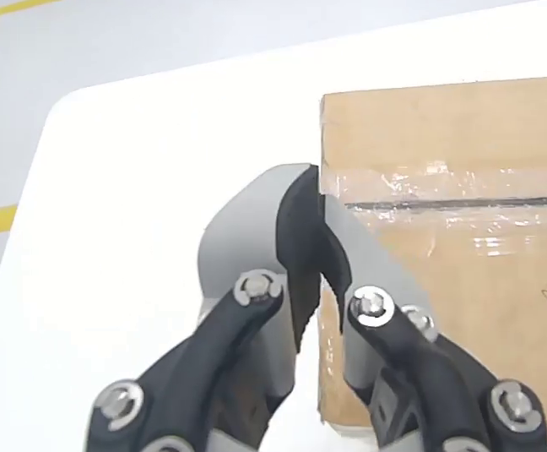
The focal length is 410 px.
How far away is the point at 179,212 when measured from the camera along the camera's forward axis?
500mm

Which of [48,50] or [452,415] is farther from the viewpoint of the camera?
[48,50]

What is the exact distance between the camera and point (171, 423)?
71 millimetres

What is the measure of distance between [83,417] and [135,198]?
246 mm

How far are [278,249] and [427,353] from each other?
0.04 metres

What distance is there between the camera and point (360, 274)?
9.8 centimetres

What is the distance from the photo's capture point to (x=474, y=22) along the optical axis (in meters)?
0.57

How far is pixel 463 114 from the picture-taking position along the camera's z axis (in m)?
0.28

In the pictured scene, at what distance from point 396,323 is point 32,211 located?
0.57 m

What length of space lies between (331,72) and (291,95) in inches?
2.83

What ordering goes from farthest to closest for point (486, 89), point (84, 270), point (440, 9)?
1. point (440, 9)
2. point (84, 270)
3. point (486, 89)

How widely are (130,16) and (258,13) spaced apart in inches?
25.50

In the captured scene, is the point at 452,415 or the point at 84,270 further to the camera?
the point at 84,270

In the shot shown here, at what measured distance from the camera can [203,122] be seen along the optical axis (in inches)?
22.46

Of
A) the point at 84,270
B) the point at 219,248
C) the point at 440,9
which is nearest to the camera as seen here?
the point at 219,248

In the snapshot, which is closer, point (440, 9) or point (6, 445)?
point (6, 445)

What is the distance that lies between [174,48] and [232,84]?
1.30 meters

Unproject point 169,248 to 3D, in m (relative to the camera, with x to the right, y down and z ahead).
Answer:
(-0.118, 0.026, 0.477)

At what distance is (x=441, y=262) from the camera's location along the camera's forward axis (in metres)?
0.21

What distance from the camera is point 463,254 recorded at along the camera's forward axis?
215 mm

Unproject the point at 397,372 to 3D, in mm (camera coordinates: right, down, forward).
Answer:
(25, 29, 79)

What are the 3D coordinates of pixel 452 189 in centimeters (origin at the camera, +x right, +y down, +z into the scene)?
(11.1, -2.2, 23.9)

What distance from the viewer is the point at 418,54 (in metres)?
0.56
